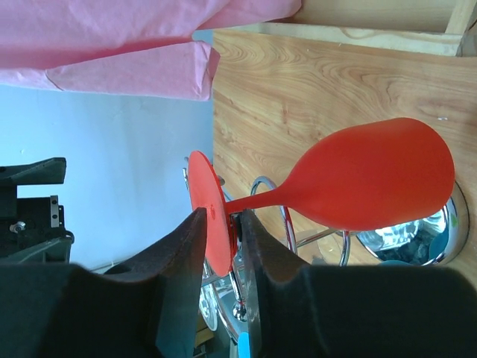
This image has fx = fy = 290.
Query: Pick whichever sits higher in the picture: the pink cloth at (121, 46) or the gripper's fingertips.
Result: The pink cloth at (121, 46)
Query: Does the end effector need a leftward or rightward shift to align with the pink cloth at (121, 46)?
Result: Left
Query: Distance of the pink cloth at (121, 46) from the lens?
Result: 0.333 m
